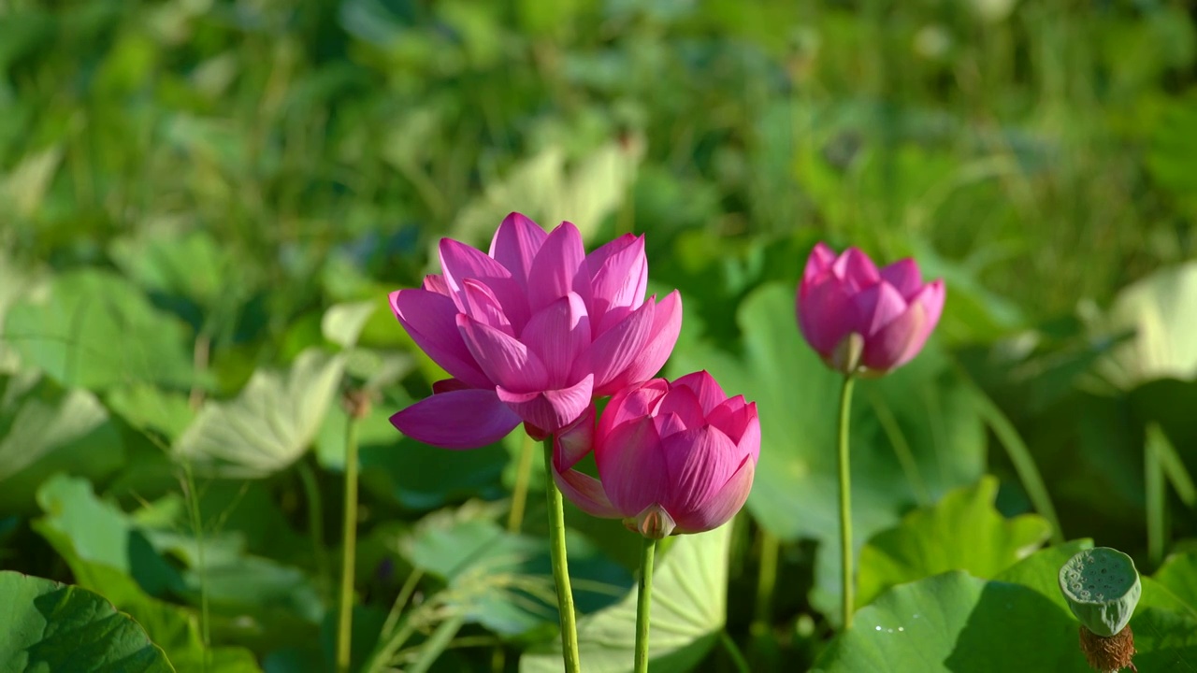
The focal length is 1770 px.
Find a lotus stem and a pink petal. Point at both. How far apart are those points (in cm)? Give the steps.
Lotus stem: at (561, 565), depth: about 119.6 cm
Pink petal: at (457, 420), depth: about 119.9 cm
Offset across the image: about 12.0 cm
Depth offset = 119.9 - 119.6 = 0.3 cm
Distance = sqrt(offset across the image^2 + depth offset^2) = sqrt(12.0^2 + 0.3^2) = 12.0 cm
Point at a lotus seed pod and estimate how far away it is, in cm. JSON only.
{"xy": [1100, 589], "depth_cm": 115.5}
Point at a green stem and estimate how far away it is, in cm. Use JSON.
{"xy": [845, 497], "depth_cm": 154.1}
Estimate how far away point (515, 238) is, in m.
1.268
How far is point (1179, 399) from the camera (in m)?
2.159
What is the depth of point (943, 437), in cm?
214.9
